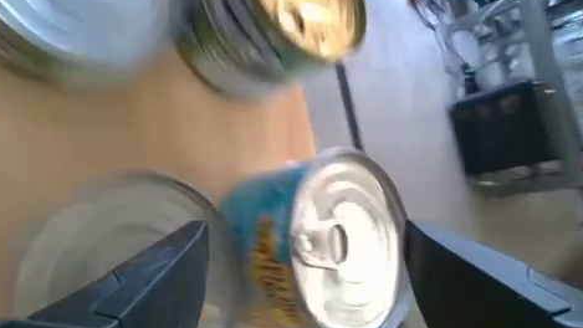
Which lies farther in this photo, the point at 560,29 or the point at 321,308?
the point at 560,29

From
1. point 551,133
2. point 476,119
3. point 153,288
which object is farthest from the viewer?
point 476,119

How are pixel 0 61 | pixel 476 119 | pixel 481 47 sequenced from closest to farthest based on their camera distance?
pixel 0 61, pixel 476 119, pixel 481 47

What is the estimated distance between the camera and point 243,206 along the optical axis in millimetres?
185

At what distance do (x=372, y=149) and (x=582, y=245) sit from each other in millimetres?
3270

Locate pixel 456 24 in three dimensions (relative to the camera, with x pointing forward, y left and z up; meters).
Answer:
(2.857, -1.146, 0.972)

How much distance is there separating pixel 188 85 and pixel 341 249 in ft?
0.371

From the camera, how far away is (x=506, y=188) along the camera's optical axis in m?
2.593

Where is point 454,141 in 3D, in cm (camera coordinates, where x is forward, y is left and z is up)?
(253.6, -100.2, 14.2)

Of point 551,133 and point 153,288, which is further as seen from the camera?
point 551,133

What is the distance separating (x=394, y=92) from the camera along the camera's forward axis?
2162 mm

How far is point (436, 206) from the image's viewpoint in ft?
7.263

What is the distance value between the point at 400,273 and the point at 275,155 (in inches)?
3.85

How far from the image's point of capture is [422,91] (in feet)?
7.793

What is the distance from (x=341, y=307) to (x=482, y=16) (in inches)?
122.93

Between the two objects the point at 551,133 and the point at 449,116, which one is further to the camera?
the point at 449,116

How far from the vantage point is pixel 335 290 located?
163mm

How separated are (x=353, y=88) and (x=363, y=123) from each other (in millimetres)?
170

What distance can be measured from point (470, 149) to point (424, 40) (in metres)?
0.732

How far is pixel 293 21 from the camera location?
18.6 centimetres

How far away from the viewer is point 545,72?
7.952 ft

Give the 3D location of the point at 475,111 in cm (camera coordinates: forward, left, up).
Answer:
(247.1, -110.2, 31.7)

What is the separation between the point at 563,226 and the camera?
3689mm
